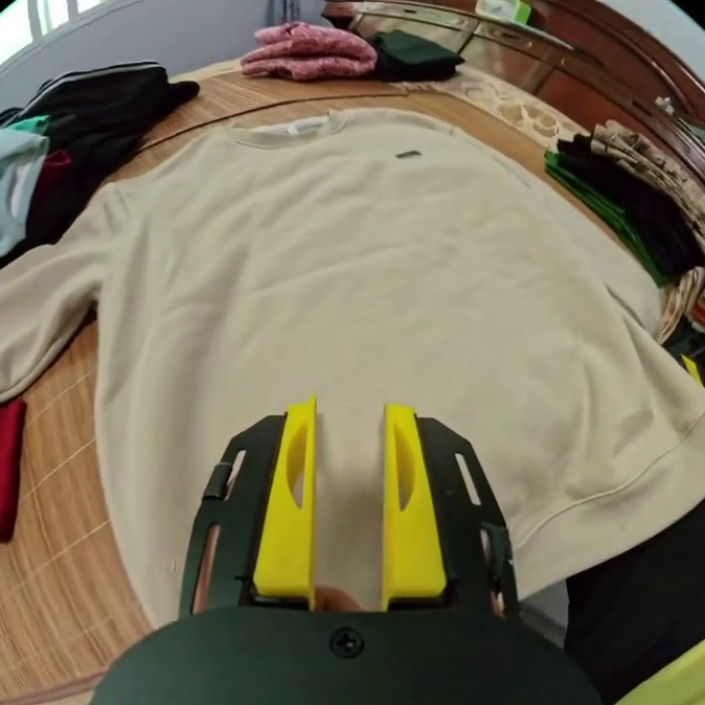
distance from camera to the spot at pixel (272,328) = 283 mm
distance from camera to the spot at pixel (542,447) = 251 mm
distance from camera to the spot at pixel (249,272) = 320 mm
